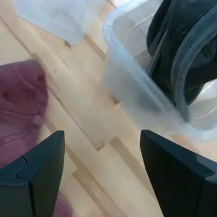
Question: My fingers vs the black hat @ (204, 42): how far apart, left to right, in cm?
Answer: 9.8 centimetres to the right, approximately.

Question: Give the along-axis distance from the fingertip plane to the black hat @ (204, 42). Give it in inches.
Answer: 3.9 inches or so.

